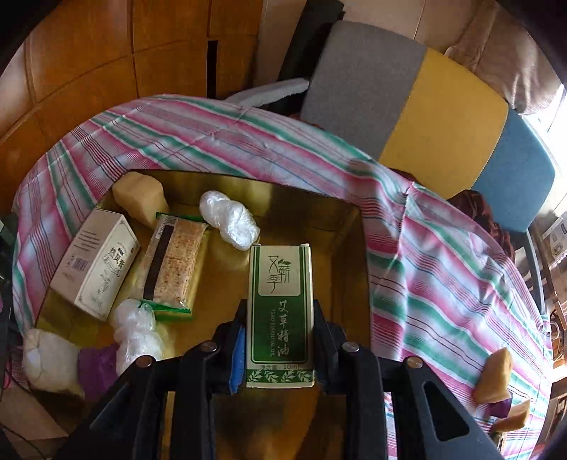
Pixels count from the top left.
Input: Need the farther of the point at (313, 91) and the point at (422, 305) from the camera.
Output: point at (313, 91)
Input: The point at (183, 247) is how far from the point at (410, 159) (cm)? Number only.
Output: 81.6
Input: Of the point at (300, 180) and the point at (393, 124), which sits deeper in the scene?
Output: point at (393, 124)
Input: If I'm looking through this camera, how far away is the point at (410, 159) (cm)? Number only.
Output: 65.8
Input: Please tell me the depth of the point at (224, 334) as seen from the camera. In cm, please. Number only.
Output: 8.9
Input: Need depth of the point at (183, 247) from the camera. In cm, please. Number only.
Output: 19.2
